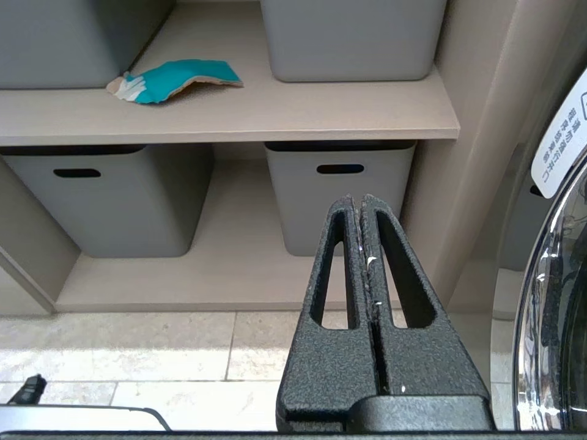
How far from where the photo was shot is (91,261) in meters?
0.907

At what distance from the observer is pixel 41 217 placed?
2.624 ft

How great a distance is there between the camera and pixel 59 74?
0.581m

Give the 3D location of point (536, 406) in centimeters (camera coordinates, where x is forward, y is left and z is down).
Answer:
(29.7, -19.4, 15.0)

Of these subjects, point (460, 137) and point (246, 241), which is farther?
point (246, 241)

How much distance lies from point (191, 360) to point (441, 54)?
69.2 centimetres

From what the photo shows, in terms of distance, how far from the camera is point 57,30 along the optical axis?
53.3 cm

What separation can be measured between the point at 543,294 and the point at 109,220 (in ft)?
2.489

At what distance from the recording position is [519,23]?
0.332m

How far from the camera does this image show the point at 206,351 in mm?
788

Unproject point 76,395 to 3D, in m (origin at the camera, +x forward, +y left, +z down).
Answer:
(0.755, 0.398, 0.325)

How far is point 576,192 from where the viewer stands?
240 mm

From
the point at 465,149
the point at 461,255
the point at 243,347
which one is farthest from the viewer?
the point at 243,347

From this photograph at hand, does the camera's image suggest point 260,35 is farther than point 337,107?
Yes

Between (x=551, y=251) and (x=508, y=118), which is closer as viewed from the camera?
(x=551, y=251)

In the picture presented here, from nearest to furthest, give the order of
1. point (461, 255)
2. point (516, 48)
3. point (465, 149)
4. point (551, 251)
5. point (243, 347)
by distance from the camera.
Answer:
point (551, 251), point (516, 48), point (465, 149), point (461, 255), point (243, 347)

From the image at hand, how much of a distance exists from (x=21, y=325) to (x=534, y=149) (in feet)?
3.203

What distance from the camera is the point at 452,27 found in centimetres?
49.2

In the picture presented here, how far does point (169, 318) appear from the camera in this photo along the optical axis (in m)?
0.844

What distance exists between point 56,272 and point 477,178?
2.671 ft

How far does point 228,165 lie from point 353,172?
50.4 cm

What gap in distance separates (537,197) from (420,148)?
399 mm

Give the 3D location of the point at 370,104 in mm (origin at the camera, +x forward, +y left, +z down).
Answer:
(527, -104, -157)
